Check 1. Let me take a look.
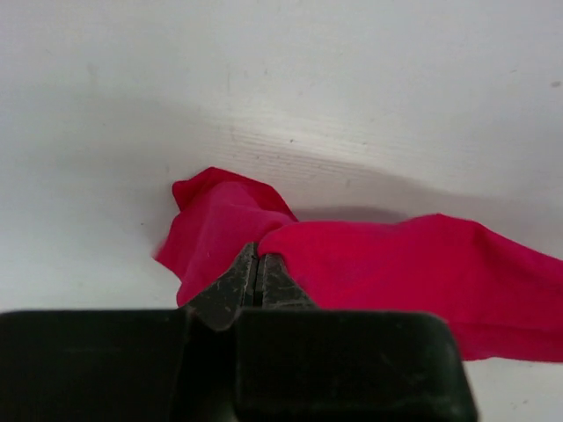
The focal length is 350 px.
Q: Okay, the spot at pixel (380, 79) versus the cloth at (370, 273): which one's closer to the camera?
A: cloth at (370, 273)
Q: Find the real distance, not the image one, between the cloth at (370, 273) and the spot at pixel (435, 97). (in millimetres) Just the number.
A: 196
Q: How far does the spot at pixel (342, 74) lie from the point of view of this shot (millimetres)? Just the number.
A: 322
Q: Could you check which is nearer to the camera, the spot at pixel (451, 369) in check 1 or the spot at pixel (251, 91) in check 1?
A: spot at pixel (451, 369) in check 1
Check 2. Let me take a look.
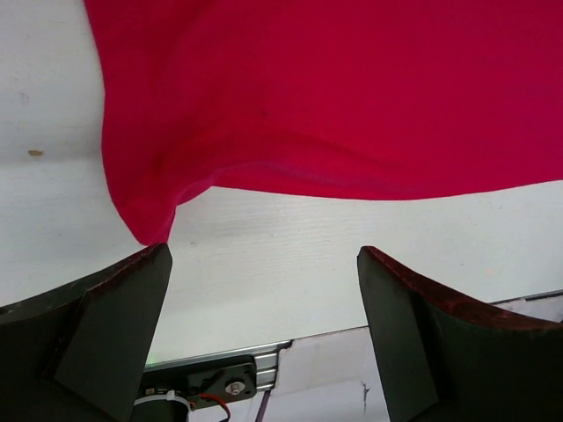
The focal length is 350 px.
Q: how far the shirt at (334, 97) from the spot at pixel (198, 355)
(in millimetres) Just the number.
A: 250
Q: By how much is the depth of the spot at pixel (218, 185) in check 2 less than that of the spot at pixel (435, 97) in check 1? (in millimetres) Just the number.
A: 132
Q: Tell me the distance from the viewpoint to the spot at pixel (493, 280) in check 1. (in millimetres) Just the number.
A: 320
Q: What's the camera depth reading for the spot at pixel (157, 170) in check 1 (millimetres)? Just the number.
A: 302
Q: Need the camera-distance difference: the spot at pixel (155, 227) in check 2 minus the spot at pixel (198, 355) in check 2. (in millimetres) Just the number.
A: -105
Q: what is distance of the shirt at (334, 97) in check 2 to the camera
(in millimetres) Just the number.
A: 198
